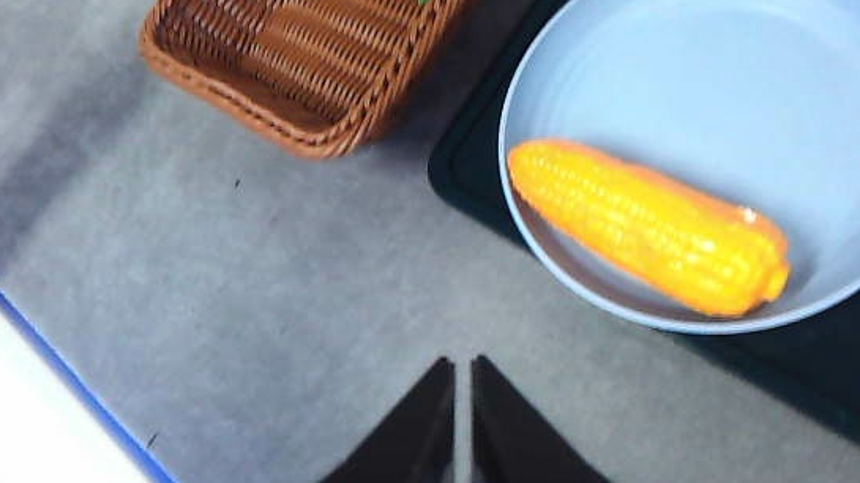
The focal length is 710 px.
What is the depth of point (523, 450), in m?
0.086
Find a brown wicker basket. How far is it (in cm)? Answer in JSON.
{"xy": [308, 46], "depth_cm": 46.3}
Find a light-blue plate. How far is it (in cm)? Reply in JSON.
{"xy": [753, 67], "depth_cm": 36.0}
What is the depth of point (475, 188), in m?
0.393
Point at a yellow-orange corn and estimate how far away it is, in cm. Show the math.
Location: (710, 254)
Edge pixels: (511, 173), (784, 284)
Apparent size = sqrt((784 - 511)**2 + (284 - 173)**2) = 295 px
Physical size ~ 13.0 cm
Distance from the camera = focal length * physical size / apparent size = 710 * 13.0 / 295 = 31.3 cm
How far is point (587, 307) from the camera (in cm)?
34.9
